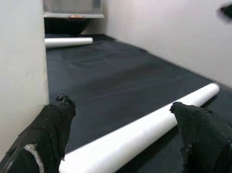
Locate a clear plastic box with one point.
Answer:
(72,3)

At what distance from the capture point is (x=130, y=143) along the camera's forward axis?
0.19 meters

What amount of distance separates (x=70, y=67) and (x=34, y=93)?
380mm

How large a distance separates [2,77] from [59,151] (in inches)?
1.62

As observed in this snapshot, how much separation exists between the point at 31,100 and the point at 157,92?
0.32m

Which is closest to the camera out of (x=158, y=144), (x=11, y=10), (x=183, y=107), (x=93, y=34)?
(x=11, y=10)

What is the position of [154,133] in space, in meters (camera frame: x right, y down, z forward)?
(0.050, 0.061, 0.211)

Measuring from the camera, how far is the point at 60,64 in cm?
46.4

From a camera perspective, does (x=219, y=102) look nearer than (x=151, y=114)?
No

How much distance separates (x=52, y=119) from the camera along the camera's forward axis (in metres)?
0.07

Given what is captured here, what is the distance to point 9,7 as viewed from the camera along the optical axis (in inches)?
2.59

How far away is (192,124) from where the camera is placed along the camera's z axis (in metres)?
0.08

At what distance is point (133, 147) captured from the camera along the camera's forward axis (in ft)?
0.61

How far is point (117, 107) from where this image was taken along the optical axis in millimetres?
296

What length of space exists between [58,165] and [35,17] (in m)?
0.07

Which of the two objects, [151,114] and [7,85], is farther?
[151,114]

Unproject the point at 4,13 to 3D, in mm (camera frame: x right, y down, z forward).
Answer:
(-45, -30, 65)

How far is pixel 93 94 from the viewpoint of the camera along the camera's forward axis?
32.9 centimetres
